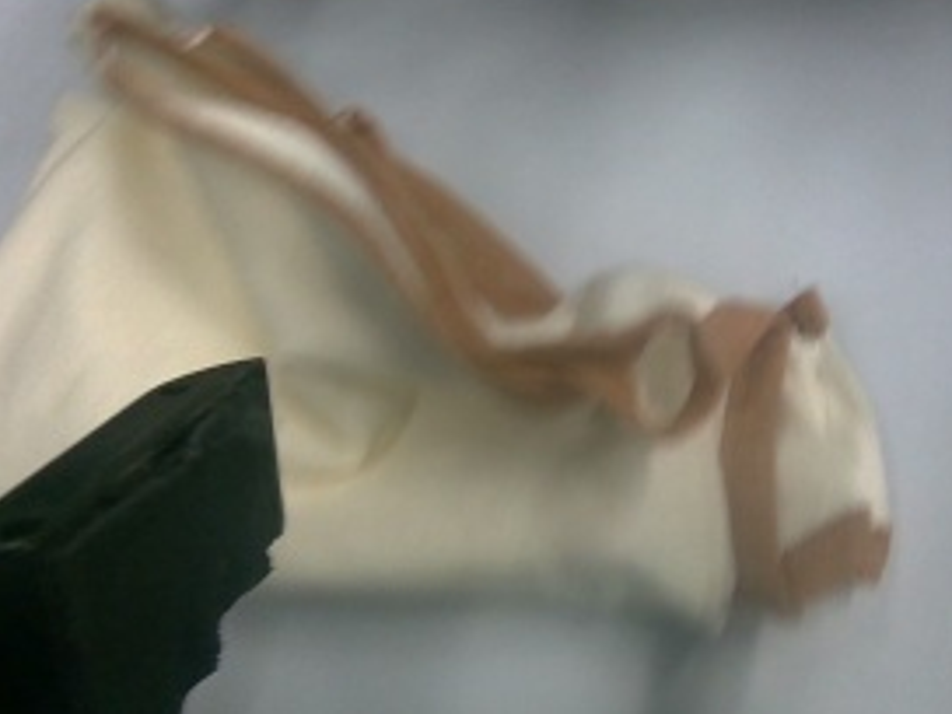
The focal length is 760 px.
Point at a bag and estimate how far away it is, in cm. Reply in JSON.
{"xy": [404, 474], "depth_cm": 17.6}
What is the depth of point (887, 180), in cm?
20.1
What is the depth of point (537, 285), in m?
0.19
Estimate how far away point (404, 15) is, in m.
0.24
